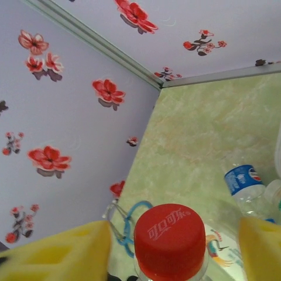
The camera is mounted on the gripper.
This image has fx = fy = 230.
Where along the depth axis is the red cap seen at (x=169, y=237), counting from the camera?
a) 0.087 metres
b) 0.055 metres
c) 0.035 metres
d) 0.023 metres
a

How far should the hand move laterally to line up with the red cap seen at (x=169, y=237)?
Left 0.002 metres

